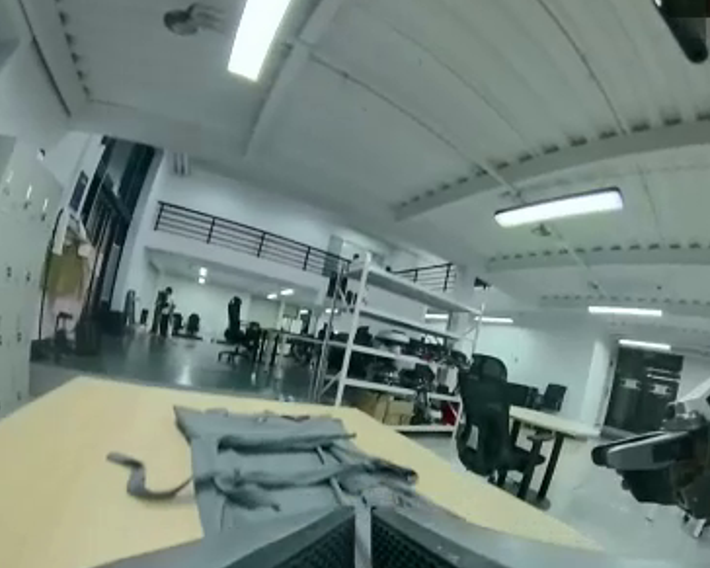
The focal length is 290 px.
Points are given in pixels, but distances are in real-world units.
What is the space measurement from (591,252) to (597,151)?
2047 mm

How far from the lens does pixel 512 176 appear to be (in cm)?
248.4

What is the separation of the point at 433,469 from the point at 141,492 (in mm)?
605

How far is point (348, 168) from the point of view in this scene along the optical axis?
10.883 ft

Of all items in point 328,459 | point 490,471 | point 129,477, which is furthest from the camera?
point 490,471

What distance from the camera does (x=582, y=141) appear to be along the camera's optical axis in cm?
191.7

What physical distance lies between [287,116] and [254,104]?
305mm

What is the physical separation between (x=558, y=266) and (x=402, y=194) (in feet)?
7.80

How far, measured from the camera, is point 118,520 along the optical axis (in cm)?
21.7

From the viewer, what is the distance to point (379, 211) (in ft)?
12.59

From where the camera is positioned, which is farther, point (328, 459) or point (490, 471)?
point (490, 471)

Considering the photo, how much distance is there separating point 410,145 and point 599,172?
5.400 ft

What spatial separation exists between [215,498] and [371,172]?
3.36m

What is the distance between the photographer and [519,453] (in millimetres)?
1585

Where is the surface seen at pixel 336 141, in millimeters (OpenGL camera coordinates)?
(-180, 1389, -2879)

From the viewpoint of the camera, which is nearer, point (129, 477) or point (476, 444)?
point (129, 477)

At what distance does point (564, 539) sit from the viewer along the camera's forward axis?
0.31 metres

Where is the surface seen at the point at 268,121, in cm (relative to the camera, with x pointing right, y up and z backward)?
(-71.5, 138.6, -243.3)

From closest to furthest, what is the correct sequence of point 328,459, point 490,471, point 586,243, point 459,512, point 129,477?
point 129,477 → point 459,512 → point 328,459 → point 490,471 → point 586,243

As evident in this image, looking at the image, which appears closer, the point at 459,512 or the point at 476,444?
the point at 459,512

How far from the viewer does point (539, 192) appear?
265.8 cm

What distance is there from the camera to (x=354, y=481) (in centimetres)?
42.5

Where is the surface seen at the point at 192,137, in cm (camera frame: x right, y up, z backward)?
(-161.8, 155.6, -281.4)
